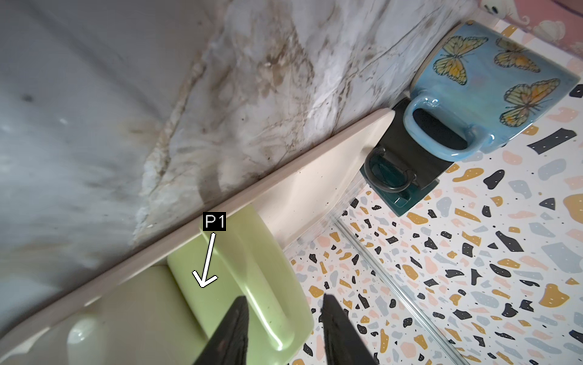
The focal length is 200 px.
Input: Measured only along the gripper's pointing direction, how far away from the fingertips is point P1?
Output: 3.9 cm
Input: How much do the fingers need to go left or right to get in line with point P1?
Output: left by 5.7 cm
